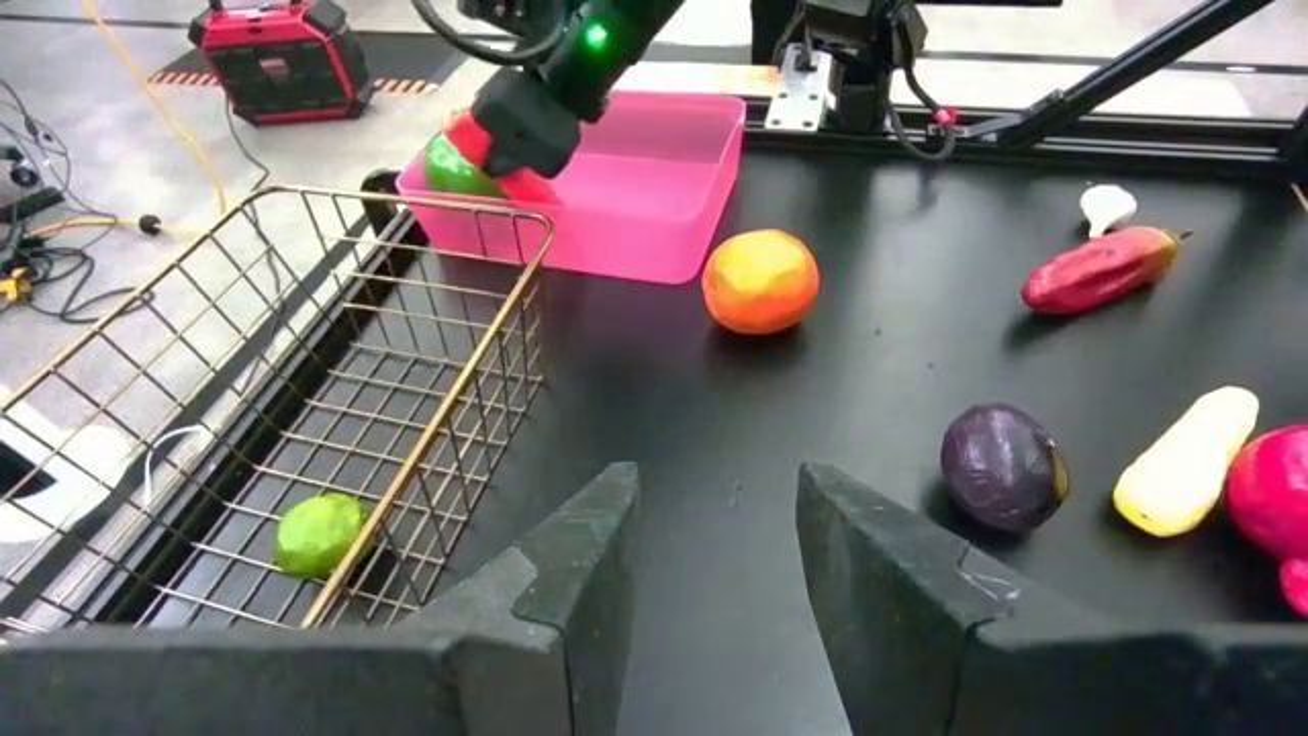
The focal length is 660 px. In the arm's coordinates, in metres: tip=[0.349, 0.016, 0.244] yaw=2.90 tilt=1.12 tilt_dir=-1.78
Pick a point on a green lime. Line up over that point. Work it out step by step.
Green lime: pixel (319, 528)
Going straight down, the gripper lands: below the picture
Error right in the picture: about -0.206 m
Error up in the picture: about 0.121 m
Picture right, in the arm's axes = (cos(yaw), sin(yaw)) = (cos(2.90), sin(2.90)) = (-0.971, 0.239)
Picture up, in the arm's axes = (-sin(yaw), cos(yaw)) = (-0.239, -0.971)
Move = error right * picture right + error up * picture up = -0.206 * (-0.971, 0.239) + 0.121 * (-0.239, -0.971) = (0.171, -0.167) m
New position = tip + move = (0.349, 0.016) + (0.171, -0.167) = (0.520, -0.151) m
Distance to move = sqrt(0.171^2 + (-0.167)^2) = 0.239 m
Lined up before moving (within 0.02 m)? 0.239 >= 0.02, so no
